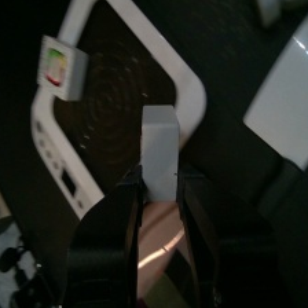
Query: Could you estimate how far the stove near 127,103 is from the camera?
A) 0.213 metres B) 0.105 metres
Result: A)
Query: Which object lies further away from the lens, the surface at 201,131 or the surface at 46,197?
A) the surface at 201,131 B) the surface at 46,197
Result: B)
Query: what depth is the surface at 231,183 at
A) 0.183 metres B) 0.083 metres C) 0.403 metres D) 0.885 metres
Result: A)
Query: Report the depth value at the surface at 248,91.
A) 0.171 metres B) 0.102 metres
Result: A)
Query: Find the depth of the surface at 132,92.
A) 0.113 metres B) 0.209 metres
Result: B)
